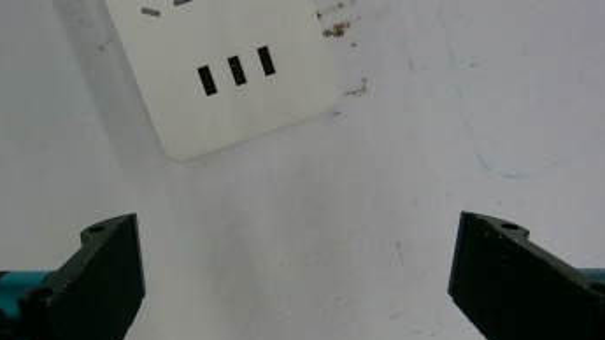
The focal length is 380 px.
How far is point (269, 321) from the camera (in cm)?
21.3
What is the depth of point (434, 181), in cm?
22.1
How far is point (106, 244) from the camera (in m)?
0.082
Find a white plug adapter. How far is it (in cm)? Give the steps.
Location: (228, 58)
Opposite edges: (137, 83), (316, 22)
Size in pixels = √((316 − 137)² + (83 − 22)²) = 189 px
True size ≈ 8.4 cm
Distance = focal length × true size ÷ size in pixels = 380 × 8.4 ÷ 189 = 16.9 cm
